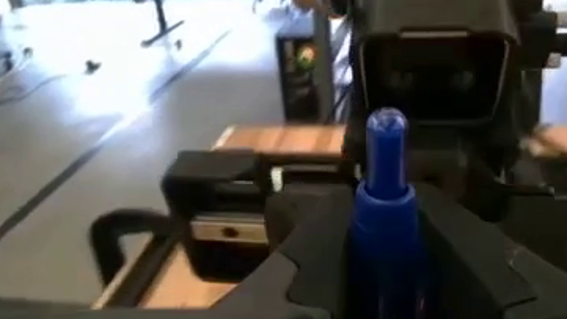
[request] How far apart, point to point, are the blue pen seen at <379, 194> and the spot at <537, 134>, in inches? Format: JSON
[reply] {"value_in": 27.3}
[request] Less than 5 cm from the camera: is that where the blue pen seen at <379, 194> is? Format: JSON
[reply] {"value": false}
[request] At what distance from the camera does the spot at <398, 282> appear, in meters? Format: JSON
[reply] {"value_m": 0.082}
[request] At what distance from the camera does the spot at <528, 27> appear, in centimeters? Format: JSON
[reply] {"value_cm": 14.5}
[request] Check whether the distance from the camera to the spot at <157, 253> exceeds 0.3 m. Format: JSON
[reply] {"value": true}
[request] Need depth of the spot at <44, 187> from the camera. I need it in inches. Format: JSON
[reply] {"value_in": 95.8}
